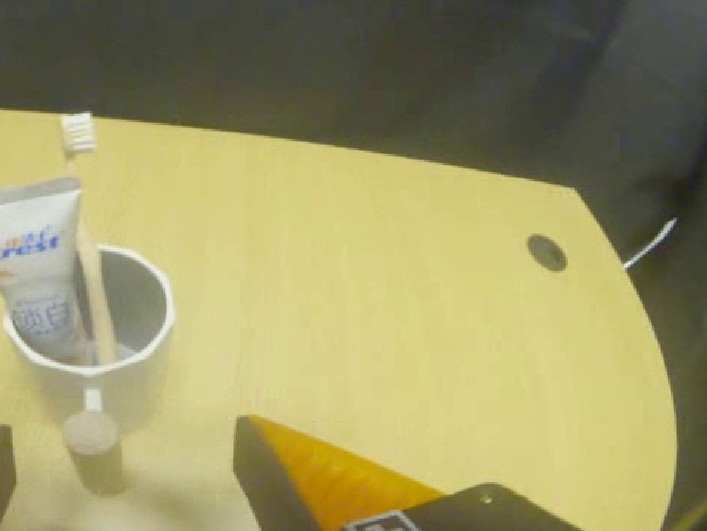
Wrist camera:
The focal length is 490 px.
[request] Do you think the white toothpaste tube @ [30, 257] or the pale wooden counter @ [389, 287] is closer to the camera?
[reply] The white toothpaste tube
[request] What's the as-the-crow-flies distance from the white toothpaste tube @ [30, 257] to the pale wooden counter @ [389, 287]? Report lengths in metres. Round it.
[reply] 0.29 m
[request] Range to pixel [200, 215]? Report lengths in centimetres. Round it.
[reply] 38 cm
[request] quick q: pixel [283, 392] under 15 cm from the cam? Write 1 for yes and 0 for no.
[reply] 0
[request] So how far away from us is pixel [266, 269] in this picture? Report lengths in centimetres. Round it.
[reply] 36 cm
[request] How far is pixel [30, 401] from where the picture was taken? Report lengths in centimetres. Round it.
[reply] 22 cm
